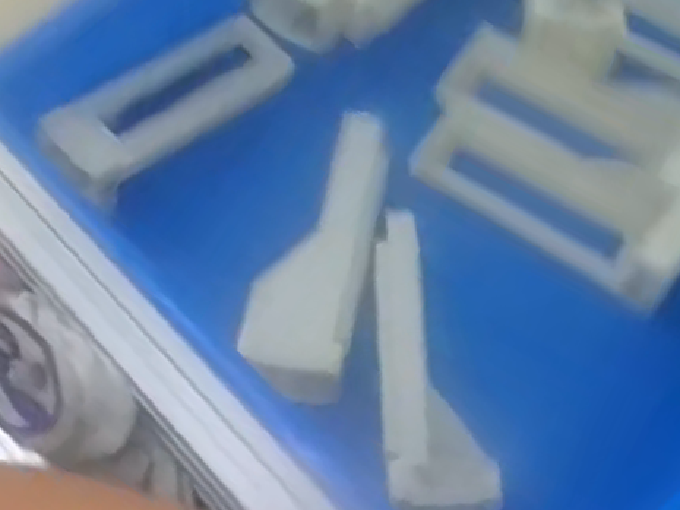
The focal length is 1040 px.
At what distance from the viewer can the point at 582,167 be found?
62.1cm

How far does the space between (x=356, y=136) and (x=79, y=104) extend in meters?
0.152

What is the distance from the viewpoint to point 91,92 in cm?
56.9

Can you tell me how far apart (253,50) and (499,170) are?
0.164m

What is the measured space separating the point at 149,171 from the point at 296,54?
0.127 meters

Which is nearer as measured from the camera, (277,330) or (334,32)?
(277,330)

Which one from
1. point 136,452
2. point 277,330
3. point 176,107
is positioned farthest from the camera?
point 176,107

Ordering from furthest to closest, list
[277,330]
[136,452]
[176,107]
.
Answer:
[176,107], [277,330], [136,452]

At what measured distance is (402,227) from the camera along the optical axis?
22.60 inches

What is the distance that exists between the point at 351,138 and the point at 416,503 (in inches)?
7.98

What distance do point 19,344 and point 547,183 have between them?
0.324m

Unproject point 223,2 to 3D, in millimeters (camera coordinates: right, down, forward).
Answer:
(-69, -149, 617)

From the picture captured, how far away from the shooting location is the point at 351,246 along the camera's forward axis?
55.9 centimetres

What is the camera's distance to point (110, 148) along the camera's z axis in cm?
57.5

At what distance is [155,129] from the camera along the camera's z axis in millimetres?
598

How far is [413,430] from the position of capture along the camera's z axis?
51.4cm

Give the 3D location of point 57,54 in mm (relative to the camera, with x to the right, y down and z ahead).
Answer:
(-150, -106, 548)

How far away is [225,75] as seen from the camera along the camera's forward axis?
2.049 feet

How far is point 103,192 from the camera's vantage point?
559 mm

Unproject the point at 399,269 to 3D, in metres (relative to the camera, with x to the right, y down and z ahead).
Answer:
(0.032, 0.008, 0.564)

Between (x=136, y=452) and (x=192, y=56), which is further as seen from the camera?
(x=192, y=56)

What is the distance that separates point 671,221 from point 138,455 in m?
0.301

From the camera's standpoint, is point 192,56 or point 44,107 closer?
point 44,107
